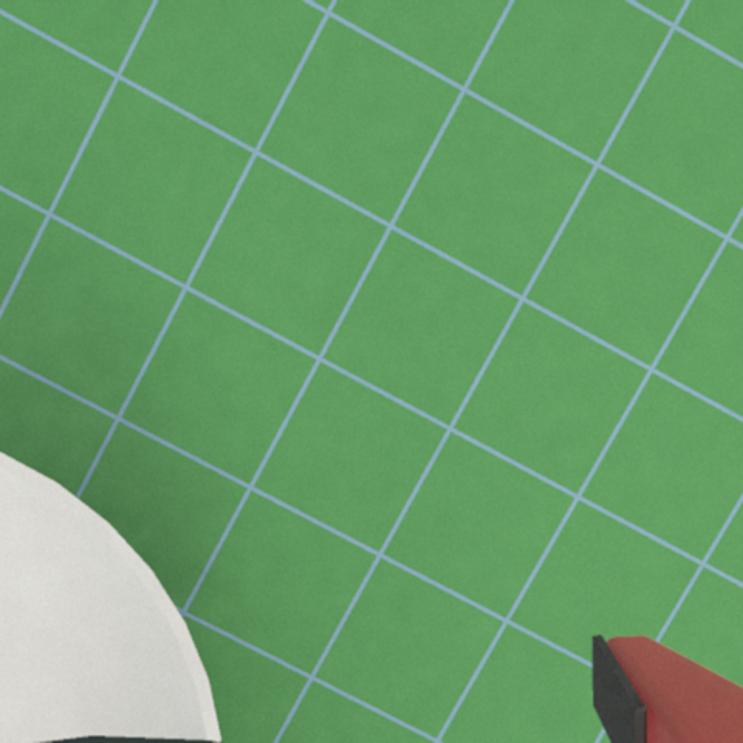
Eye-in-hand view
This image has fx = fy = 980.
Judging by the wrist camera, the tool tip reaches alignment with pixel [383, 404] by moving up.
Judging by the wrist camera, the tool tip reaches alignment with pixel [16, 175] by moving up.
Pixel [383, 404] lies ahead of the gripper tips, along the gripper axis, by 11.5 cm.
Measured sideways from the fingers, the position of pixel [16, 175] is 7.1 cm left.
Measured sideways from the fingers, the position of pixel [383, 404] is 1.7 cm right.
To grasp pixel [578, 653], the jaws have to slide right.
